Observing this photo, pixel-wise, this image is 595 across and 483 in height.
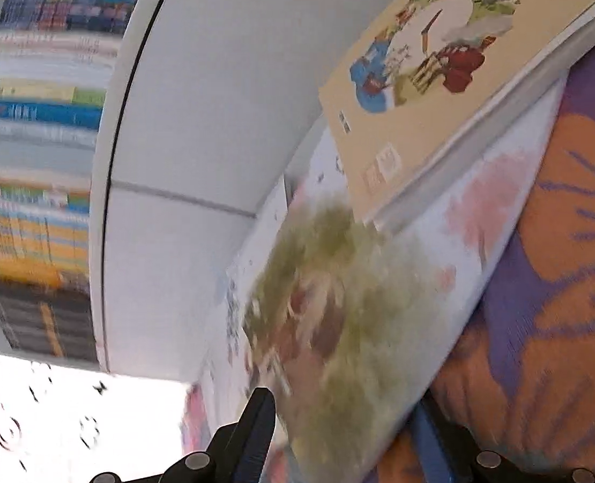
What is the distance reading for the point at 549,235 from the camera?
0.273 feet

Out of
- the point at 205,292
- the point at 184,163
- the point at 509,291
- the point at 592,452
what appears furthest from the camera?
the point at 205,292

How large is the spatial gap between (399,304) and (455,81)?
0.099 metres

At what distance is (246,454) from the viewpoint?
7.8 cm

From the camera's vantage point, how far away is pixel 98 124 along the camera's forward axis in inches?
11.65

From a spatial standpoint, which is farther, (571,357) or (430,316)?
(430,316)

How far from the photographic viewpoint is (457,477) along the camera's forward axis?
0.188 feet

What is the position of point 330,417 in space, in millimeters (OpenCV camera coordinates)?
(15, 85, 143)

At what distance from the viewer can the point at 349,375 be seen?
142mm

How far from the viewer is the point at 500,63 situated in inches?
3.71

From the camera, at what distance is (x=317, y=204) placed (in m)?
0.218

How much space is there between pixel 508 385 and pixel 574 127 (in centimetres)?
9.3

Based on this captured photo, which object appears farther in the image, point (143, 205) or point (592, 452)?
point (143, 205)

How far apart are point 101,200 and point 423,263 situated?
33.4 cm

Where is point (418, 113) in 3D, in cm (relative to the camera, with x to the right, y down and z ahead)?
(5.0, -5.9, 13.1)

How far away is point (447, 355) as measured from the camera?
0.105m

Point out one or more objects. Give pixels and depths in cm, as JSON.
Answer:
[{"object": "green-covered book", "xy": [341, 318], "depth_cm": 16.1}]
